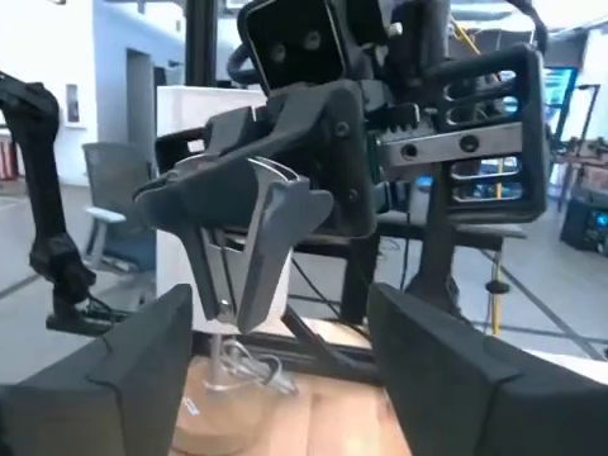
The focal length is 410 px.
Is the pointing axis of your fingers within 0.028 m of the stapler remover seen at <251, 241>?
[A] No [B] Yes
[B]
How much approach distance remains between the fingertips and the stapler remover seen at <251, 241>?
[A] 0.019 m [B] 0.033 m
[A]
